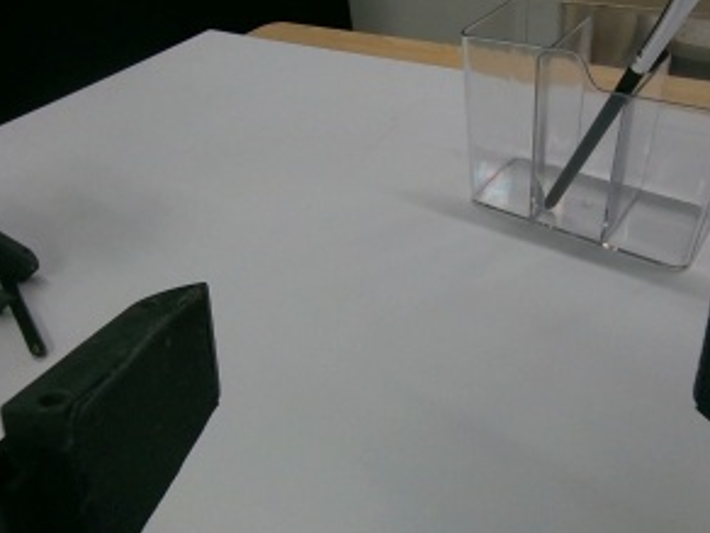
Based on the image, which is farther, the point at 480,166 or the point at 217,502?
the point at 480,166

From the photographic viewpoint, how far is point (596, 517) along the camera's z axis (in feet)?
0.57

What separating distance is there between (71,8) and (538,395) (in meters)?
1.26

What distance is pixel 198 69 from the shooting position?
0.57 meters

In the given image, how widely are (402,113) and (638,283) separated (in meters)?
0.24

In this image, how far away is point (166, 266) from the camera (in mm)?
327

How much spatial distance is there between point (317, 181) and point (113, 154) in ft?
0.64

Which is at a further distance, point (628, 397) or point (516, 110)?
point (516, 110)

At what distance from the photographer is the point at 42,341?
29.4cm

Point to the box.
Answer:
[672,161]

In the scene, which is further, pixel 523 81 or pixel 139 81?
pixel 139 81

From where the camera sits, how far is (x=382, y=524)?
189 millimetres

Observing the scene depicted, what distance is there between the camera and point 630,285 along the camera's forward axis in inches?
9.69

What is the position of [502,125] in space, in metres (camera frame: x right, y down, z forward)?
(0.077, -0.073, 0.268)

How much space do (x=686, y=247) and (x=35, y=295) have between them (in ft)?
1.17

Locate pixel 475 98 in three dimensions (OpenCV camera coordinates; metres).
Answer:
(0.063, -0.087, 0.269)

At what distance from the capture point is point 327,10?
1.60 meters

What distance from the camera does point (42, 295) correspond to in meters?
0.33
